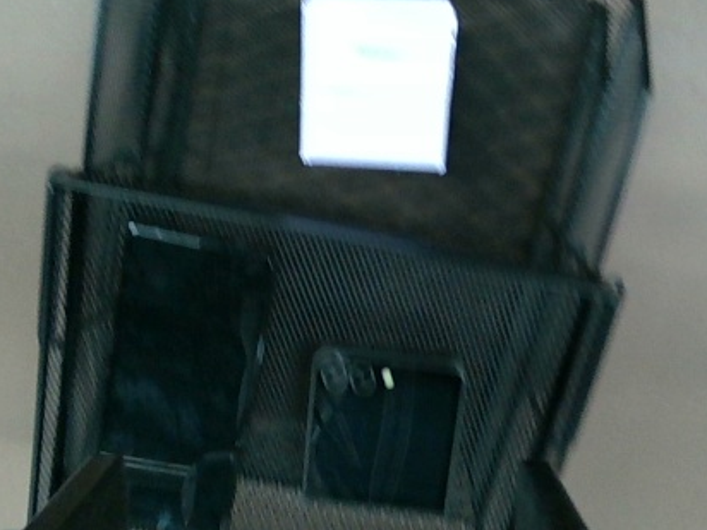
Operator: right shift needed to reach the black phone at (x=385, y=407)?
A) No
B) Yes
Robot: B) Yes
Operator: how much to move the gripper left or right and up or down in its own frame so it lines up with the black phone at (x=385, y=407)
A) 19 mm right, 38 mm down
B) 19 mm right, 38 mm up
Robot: A) 19 mm right, 38 mm down
